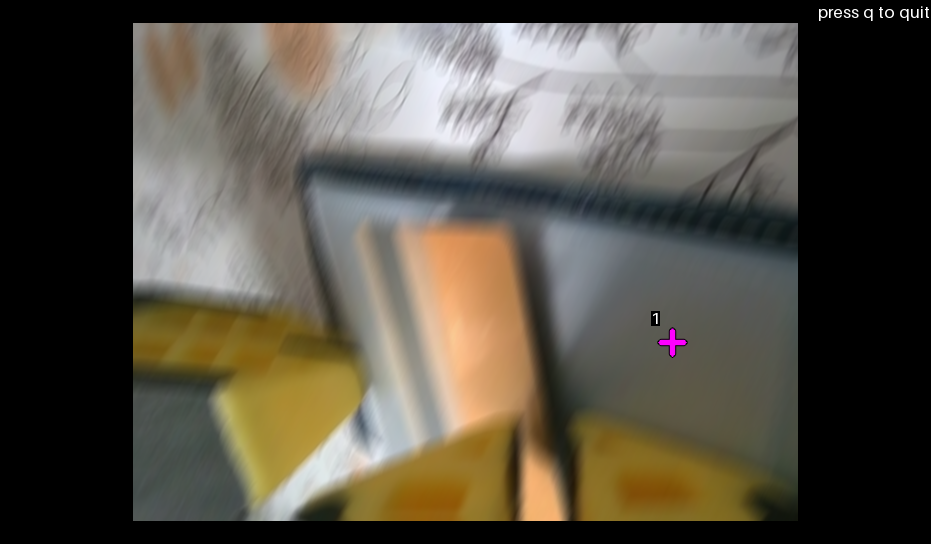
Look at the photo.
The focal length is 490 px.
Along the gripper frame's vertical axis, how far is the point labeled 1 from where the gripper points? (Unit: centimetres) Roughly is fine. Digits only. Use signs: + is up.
3
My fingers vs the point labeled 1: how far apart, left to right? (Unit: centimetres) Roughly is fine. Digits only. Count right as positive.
2
